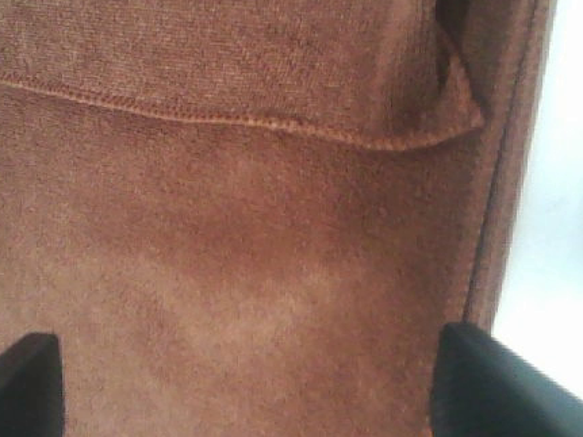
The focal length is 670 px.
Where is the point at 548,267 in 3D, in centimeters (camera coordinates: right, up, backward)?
(6.3, -1.2, -17.4)

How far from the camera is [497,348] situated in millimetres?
109

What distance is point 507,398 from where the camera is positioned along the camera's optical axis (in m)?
0.095

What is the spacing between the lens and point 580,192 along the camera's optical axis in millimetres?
168

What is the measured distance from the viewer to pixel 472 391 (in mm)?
105

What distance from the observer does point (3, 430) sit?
0.091m

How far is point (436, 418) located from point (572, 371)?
68 mm

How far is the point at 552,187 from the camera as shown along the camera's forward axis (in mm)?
171

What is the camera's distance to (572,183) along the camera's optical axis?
0.169 meters

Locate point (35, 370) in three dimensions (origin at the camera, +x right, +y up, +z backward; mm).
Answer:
(-39, -23, -103)

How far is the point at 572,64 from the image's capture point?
0.165 meters

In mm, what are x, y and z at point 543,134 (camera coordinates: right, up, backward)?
(61, 21, -171)

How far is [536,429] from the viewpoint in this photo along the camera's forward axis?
88 millimetres
